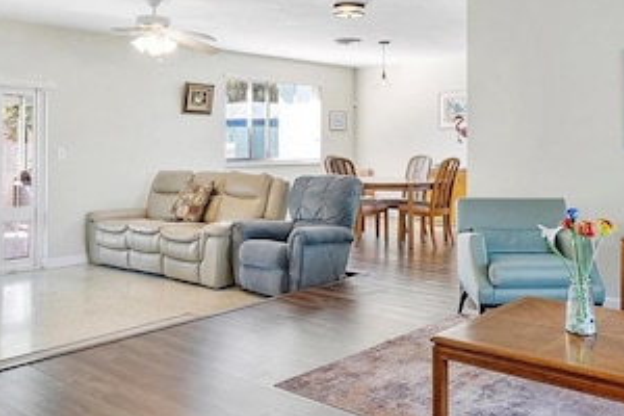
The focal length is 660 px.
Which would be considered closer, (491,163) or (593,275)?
(593,275)

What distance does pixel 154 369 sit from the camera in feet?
12.2

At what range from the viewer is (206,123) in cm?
813

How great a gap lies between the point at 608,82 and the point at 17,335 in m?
4.25

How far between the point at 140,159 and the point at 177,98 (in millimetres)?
849

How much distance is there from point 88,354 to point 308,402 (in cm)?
150

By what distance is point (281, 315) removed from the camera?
474 centimetres

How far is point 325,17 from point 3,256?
3.79 metres

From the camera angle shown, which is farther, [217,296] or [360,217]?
[360,217]

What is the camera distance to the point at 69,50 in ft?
22.3

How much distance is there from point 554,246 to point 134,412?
79.7 inches

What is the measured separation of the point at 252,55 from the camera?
8.45 metres

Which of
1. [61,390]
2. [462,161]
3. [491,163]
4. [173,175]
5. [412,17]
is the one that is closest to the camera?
[61,390]

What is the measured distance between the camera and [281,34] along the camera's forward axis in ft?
22.9

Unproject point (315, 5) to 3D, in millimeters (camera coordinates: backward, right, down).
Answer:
(-5552, 33, -1767)

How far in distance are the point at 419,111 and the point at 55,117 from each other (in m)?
4.78

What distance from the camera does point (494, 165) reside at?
195 inches

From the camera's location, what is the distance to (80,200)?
277 inches

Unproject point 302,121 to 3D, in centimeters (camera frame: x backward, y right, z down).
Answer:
(-942, -11, -127)

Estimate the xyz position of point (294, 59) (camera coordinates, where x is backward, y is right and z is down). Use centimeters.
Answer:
(-890, -23, -206)

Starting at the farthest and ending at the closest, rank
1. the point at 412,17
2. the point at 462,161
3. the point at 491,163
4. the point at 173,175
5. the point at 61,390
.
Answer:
the point at 462,161 > the point at 173,175 > the point at 412,17 > the point at 491,163 > the point at 61,390

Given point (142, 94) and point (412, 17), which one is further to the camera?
point (142, 94)

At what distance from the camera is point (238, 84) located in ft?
27.9
